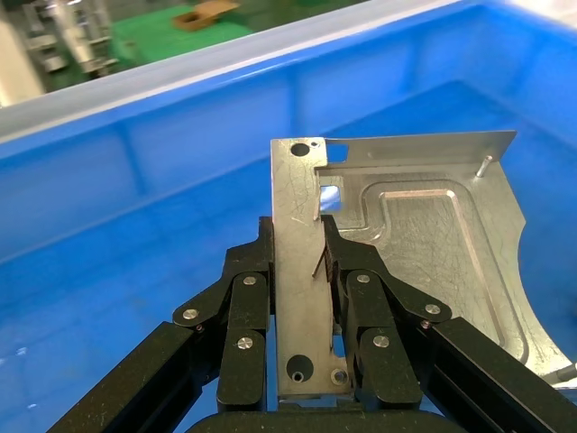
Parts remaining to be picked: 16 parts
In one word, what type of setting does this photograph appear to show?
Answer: Workshop
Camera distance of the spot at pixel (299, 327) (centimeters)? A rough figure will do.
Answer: 14 centimetres.
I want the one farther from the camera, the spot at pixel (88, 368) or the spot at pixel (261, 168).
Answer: The spot at pixel (261, 168).
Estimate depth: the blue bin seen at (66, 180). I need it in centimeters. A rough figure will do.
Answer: 26 centimetres.
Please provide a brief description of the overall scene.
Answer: A black robotic gripper is positioned around a silver-coloured sheet-metal part inside a blue plastic container. The part has a narrow upright strip with holes and a broad panel with a raised or recessed pattern. Beyond the container, a blurred background includes a green surface with a brown item on it.
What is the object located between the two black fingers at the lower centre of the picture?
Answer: A bent sheet-metal part
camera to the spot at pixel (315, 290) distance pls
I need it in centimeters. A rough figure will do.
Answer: 15 centimetres.
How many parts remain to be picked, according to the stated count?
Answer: 16 parts
